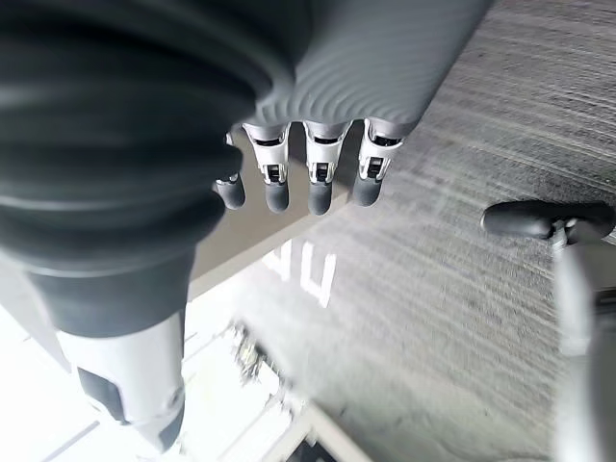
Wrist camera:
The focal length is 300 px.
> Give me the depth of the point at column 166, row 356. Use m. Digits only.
0.073
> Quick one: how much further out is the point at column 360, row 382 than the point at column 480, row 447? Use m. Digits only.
0.422
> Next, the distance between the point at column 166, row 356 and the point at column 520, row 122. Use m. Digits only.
0.659
